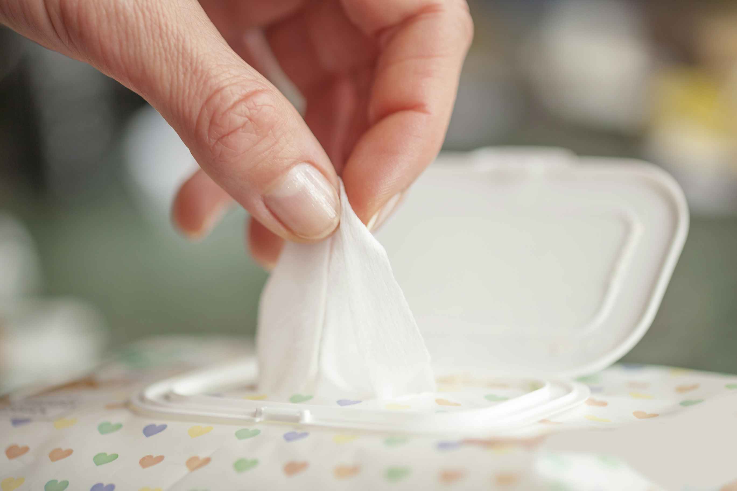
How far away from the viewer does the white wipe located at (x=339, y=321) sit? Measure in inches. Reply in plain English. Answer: 7.7 inches or so.
